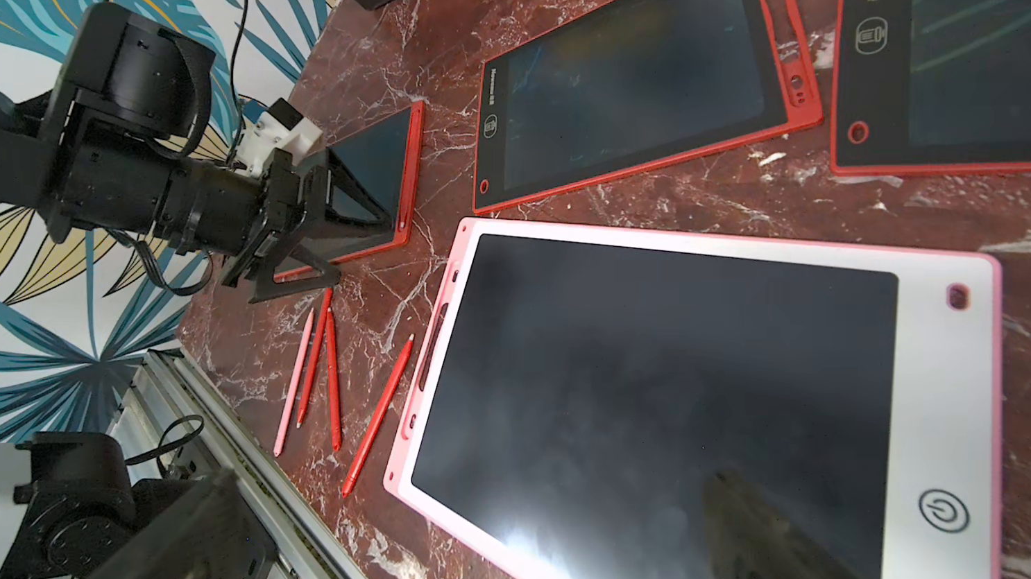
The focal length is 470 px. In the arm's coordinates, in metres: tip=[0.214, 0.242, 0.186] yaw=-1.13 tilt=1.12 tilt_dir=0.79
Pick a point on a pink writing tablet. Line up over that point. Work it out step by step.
Pink writing tablet: at (642, 378)
Spot straight below the gripper: (687, 513)
Error right in the image: about -0.009 m
Error up in the image: about 0.057 m
Image right, in the arm's axes = (cos(yaw), sin(yaw)) = (cos(-1.13), sin(-1.13)) = (0.427, -0.904)
Image up, in the arm's axes = (-sin(yaw), cos(yaw)) = (0.904, 0.427)
Move = error right * image right + error up * image up = -0.009 * (0.427, -0.904) + 0.057 * (0.904, 0.427) = (0.048, 0.032) m
New position = tip + move = (0.214, 0.242) + (0.048, 0.032) = (0.262, 0.274) m
Length of the move = sqrt(0.048^2 + 0.032^2) = 0.058 m
Lined up before moving (within 0.02 m)? 0.058 >= 0.02, so no
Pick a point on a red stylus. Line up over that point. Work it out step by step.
Red stylus: at (379, 415)
Spot straight below the gripper: (687, 513)
Error right in the image: about -0.205 m
Error up in the image: about 0.060 m
Image right, in the arm's axes = (cos(yaw), sin(yaw)) = (cos(-1.13), sin(-1.13)) = (0.427, -0.904)
Image up, in the arm's axes = (-sin(yaw), cos(yaw)) = (0.904, 0.427)
Move = error right * image right + error up * image up = -0.205 * (0.427, -0.904) + 0.060 * (0.904, 0.427) = (-0.033, 0.211) m
New position = tip + move = (0.214, 0.242) + (-0.033, 0.211) = (0.181, 0.453) m
Length of the move = sqrt((-0.033)^2 + 0.211^2) = 0.214 m
Lined up before moving (within 0.02 m)? 0.214 >= 0.02, so no
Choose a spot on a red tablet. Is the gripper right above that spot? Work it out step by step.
Red tablet: at (371, 155)
Spot straight below the gripper: (687, 513)
Error right in the image: about -0.240 m
Error up in the image: about 0.299 m
Image right, in the arm's axes = (cos(yaw), sin(yaw)) = (cos(-1.13), sin(-1.13)) = (0.427, -0.904)
Image up, in the arm's axes = (-sin(yaw), cos(yaw)) = (0.904, 0.427)
Move = error right * image right + error up * image up = -0.240 * (0.427, -0.904) + 0.299 * (0.904, 0.427) = (0.168, 0.345) m
New position = tip + move = (0.214, 0.242) + (0.168, 0.345) = (0.382, 0.587) m
Length of the move = sqrt(0.168^2 + 0.345^2) = 0.384 m
Lined up (within 0.02 m)? 0.384 >= 0.02, so no
